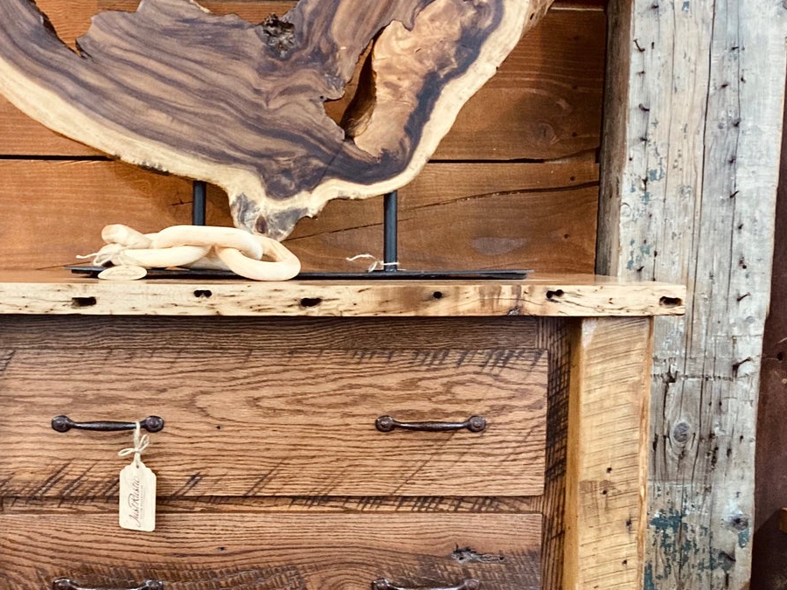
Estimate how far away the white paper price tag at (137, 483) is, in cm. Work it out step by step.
Opposite edges: (137, 420), (137, 529)
Actual span ≈ 12.0 cm
Apparent span = 529 - 420 = 109 px
Focal length ≈ 1190 px
Depth = focal length · actual span / apparent span = 1190 · 12.0 / 109 = 131.0 cm
